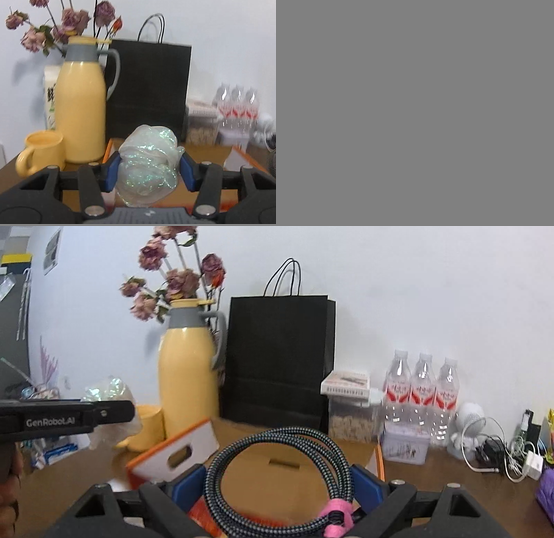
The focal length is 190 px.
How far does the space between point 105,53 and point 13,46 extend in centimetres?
53.2

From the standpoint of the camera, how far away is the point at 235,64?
0.641 metres

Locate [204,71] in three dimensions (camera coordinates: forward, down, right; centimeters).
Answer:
(65.7, -15.0, 24.2)

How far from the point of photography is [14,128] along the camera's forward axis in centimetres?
75.7

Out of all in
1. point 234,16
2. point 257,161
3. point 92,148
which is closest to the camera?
point 92,148

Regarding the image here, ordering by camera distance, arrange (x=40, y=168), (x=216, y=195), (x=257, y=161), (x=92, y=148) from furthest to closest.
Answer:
(x=257, y=161), (x=92, y=148), (x=40, y=168), (x=216, y=195)

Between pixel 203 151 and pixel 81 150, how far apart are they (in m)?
0.314

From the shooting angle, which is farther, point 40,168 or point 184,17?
point 184,17

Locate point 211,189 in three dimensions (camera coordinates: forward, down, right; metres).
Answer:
(0.074, 0.035, 0.032)

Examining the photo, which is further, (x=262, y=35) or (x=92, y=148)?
(x=262, y=35)

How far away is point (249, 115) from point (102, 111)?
0.537 m

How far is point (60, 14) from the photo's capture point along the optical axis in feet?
2.054

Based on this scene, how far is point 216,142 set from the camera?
2.024 feet

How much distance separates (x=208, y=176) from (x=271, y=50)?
787 millimetres

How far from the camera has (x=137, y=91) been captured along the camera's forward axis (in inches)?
22.86

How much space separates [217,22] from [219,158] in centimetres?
48.9

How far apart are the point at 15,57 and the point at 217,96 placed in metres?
0.856

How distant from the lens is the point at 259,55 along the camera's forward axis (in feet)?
2.044

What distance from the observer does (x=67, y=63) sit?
434 millimetres

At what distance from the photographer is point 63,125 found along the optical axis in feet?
1.461

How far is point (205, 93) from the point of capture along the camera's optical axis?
0.677 metres

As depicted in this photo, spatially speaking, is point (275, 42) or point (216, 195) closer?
point (216, 195)

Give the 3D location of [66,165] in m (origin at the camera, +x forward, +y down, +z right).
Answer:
(0.446, 0.137, -0.183)
